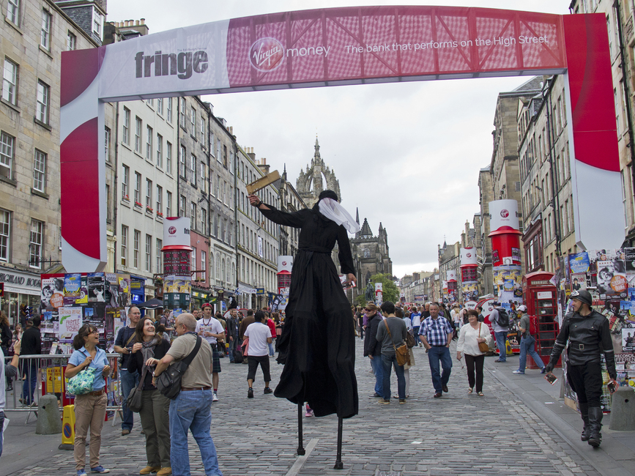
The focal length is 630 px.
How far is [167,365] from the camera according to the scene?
5.96 m

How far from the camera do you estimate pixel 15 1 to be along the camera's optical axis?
923 inches

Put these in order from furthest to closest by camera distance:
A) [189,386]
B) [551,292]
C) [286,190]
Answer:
[286,190], [551,292], [189,386]

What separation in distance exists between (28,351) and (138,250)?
20.9 m

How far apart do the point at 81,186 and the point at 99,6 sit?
23645 mm

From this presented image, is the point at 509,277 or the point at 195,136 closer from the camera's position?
the point at 509,277

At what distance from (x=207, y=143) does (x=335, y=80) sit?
3579 centimetres

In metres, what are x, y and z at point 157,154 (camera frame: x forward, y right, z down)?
(36.34, -9.27, -4.80)

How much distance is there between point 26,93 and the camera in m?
23.6

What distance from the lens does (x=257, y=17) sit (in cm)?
1110

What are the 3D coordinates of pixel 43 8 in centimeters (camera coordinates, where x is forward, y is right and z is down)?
(2511, -1093, -916)

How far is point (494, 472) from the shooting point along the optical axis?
239 inches

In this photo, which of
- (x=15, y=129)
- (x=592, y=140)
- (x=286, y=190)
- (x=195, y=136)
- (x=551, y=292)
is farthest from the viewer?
(x=286, y=190)

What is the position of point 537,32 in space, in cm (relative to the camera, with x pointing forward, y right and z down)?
(1047, 366, -342)

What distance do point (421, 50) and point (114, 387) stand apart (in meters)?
7.57

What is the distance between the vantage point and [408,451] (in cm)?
708

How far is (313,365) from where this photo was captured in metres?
6.11

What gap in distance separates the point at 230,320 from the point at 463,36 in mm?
15673

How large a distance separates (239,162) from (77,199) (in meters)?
43.1

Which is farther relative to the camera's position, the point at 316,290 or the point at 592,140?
the point at 592,140

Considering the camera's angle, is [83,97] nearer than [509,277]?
Yes

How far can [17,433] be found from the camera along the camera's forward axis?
926 centimetres

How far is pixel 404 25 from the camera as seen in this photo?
1073 centimetres
